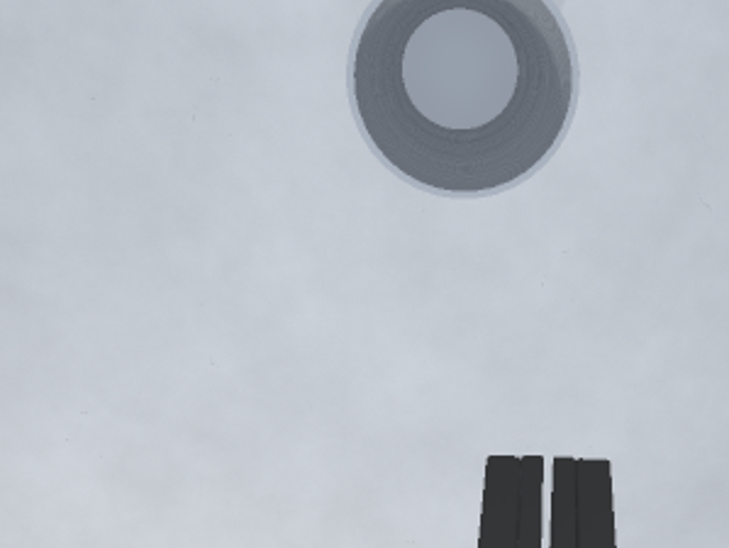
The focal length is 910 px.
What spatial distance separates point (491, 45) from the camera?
1.482 feet

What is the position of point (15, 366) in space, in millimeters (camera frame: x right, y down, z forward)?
(-183, 51, 522)

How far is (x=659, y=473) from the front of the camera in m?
0.506

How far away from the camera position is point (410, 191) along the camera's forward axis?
18.80 inches

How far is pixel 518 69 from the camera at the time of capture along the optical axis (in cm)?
45.2

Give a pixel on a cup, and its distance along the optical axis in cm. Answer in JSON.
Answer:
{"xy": [462, 76], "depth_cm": 45.7}

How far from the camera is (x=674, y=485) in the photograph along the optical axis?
1.663 feet

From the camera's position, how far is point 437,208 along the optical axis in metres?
0.479

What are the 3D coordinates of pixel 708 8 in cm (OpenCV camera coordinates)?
(17.0, -13.1, 44.1)

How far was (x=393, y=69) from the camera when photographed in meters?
0.437

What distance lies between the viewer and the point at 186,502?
53.5cm
